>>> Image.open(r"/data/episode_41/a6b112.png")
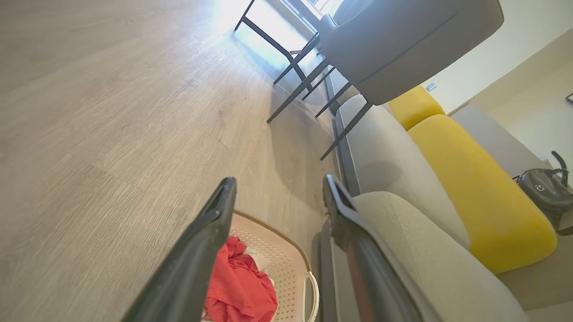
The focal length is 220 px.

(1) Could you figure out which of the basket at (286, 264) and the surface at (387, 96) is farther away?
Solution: the surface at (387, 96)
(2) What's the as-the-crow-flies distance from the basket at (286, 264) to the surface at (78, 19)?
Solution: approximately 105.1 centimeters
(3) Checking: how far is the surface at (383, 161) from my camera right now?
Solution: approximately 112.0 centimeters
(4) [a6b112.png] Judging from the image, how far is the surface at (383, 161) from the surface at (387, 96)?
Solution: approximately 32.4 centimeters
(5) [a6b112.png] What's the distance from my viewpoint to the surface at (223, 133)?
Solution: approximately 85.6 centimeters
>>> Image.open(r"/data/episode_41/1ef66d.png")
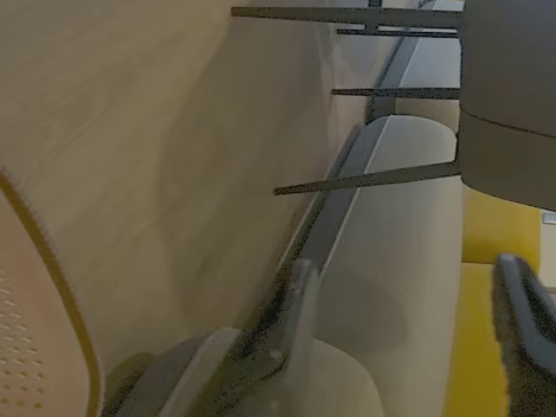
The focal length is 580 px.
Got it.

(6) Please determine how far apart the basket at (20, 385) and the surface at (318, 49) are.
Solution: approximately 112.8 centimeters
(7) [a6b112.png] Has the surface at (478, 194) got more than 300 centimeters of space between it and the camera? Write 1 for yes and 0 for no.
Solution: 0
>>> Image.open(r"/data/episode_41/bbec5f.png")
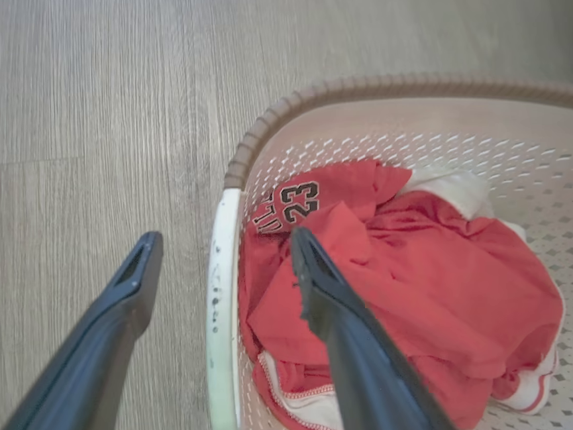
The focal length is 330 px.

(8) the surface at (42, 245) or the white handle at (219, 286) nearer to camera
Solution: the white handle at (219, 286)
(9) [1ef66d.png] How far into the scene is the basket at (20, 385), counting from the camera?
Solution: approximately 55.7 centimeters
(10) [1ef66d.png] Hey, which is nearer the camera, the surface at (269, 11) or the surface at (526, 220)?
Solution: the surface at (269, 11)
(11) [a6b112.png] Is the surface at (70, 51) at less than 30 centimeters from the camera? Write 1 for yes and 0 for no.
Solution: 0
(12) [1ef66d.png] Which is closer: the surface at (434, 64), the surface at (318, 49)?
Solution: the surface at (318, 49)
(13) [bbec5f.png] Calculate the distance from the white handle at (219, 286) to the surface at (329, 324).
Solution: approximately 7.8 centimeters
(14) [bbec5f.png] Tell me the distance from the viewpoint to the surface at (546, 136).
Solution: approximately 24.3 centimeters
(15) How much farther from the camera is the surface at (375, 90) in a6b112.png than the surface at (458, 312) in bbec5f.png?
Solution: 73.2 centimeters
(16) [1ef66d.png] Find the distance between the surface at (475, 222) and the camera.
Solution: approximately 231.9 centimeters
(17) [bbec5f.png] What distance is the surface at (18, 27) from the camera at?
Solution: approximately 28.6 centimeters
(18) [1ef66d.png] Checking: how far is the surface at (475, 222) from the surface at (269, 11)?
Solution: approximately 156.9 centimeters
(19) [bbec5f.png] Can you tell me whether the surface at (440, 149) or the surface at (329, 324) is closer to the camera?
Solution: the surface at (329, 324)
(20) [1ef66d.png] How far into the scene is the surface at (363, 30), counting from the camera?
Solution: approximately 163.4 centimeters
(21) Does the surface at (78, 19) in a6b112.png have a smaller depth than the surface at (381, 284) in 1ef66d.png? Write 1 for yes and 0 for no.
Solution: 1
